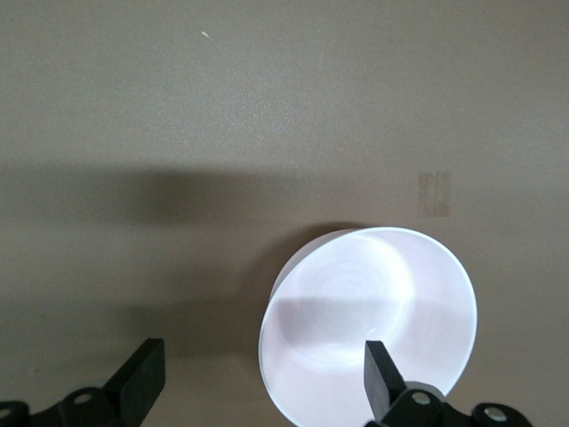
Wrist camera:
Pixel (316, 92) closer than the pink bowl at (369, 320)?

Yep

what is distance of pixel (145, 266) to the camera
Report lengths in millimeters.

Somewhere near 193 mm.

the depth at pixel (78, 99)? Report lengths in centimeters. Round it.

Estimated at 17 cm.

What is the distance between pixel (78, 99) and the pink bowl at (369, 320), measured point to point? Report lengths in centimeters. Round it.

Best guess: 21 cm.

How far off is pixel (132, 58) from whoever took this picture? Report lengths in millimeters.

I'd estimate 171 mm.

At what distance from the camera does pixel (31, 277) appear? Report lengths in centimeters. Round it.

Its depth is about 18 cm.

